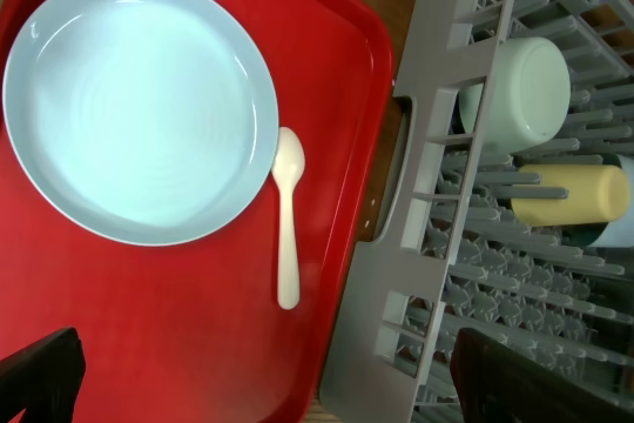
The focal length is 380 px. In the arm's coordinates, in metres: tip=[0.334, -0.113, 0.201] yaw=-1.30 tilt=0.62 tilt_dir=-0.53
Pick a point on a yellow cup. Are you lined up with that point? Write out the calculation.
Yellow cup: at (597, 201)
Where the gripper would land if lowered straight down: (139, 247)
Error right in the image: about 0.414 m
Error up in the image: about 0.037 m
Image right, in the arm's axes = (cos(yaw), sin(yaw)) = (cos(-1.30), sin(-1.30)) = (0.267, -0.964)
Image up, in the arm's axes = (-sin(yaw), cos(yaw)) = (0.964, 0.267)
Move = error right * image right + error up * image up = 0.414 * (0.267, -0.964) + 0.037 * (0.964, 0.267) = (0.146, -0.389) m
Target = tip + move = (0.334, -0.113) + (0.146, -0.389) = (0.480, -0.502) m
Length of the move = sqrt(0.146^2 + (-0.389)^2) = 0.415 m
Lined up (within 0.02 m)? 0.415 >= 0.02, so no
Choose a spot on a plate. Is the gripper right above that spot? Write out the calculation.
Plate: at (141, 103)
Where the gripper would land if lowered straight down: (139, 247)
Error right in the image: about 0.001 m
Error up in the image: about 0.106 m
Image right, in the arm's axes = (cos(yaw), sin(yaw)) = (cos(-1.30), sin(-1.30)) = (0.267, -0.964)
Image up, in the arm's axes = (-sin(yaw), cos(yaw)) = (0.964, 0.267)
Move = error right * image right + error up * image up = 0.001 * (0.267, -0.964) + 0.106 * (0.964, 0.267) = (0.102, 0.027) m
Target = tip + move = (0.334, -0.113) + (0.102, 0.027) = (0.436, -0.086) m
Length of the move = sqrt(0.102^2 + 0.027^2) = 0.106 m
Lined up (within 0.02 m)? 0.106 >= 0.02, so no
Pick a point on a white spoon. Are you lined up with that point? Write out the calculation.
White spoon: at (289, 156)
Where the gripper would land if lowered straight down: (139, 247)
Error right in the image: about 0.122 m
Error up in the image: about 0.073 m
Image right, in the arm's axes = (cos(yaw), sin(yaw)) = (cos(-1.30), sin(-1.30)) = (0.267, -0.964)
Image up, in the arm's axes = (-sin(yaw), cos(yaw)) = (0.964, 0.267)
Move = error right * image right + error up * image up = 0.122 * (0.267, -0.964) + 0.073 * (0.964, 0.267) = (0.103, -0.098) m
Target = tip + move = (0.334, -0.113) + (0.103, -0.098) = (0.437, -0.211) m
Length of the move = sqrt(0.103^2 + (-0.098)^2) = 0.142 m
Lined up (within 0.02 m)? 0.142 >= 0.02, so no
